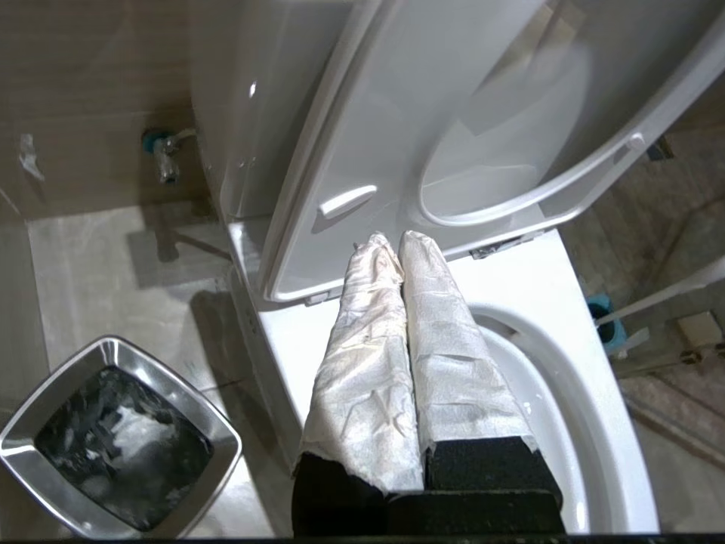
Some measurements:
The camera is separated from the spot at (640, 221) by 123.6 centimeters.
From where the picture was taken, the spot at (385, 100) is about 27.8 centimeters away.
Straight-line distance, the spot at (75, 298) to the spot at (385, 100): 77.7 centimeters.
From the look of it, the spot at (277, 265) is 40.3 centimeters from the camera.
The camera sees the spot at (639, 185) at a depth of 127.3 centimeters.
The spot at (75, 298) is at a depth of 84.0 centimeters.
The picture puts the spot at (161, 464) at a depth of 58.2 centimeters.
